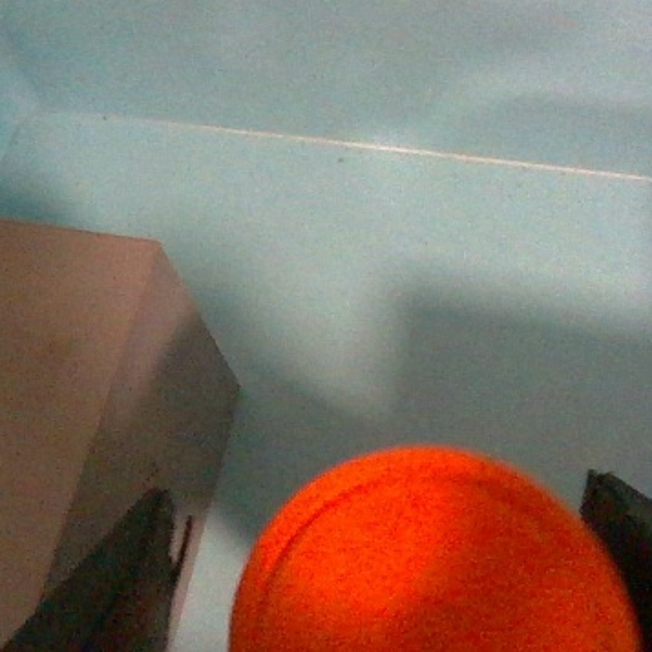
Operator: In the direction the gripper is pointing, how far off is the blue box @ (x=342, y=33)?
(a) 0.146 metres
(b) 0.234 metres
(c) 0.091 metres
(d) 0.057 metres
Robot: a
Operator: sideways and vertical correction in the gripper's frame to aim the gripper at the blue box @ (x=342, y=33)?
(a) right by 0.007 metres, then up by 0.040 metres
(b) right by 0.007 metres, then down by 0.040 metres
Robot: a
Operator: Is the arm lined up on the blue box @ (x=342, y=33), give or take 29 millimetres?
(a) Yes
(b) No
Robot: b
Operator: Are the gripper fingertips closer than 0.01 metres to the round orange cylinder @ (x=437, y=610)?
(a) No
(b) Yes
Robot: a
